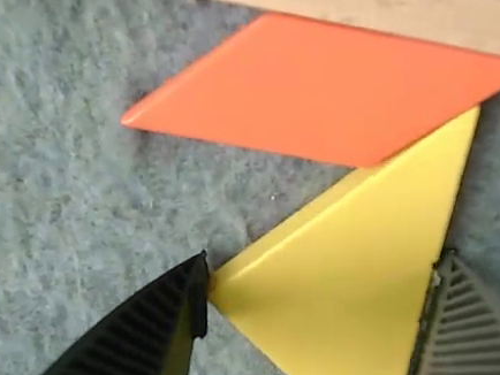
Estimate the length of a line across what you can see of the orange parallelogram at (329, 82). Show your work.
Real span ~ 2.5 cm
Endpoints: (316, 160), (340, 25)
Span in the image = sqrt((340 - 316)**2 + (160 - 25)**2) = 137 px
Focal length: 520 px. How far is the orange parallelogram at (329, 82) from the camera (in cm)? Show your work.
Depth = focal length * real span / span in the image = 520 * 2.5 / 137 = 9.5 cm
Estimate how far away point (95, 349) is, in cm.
9.2
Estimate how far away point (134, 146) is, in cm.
11.0
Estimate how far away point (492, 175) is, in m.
0.107
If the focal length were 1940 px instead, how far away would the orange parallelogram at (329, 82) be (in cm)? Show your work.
Depth = focal length * real span / span in the image = 1940 * 2.5 / 137 = 35.4 cm
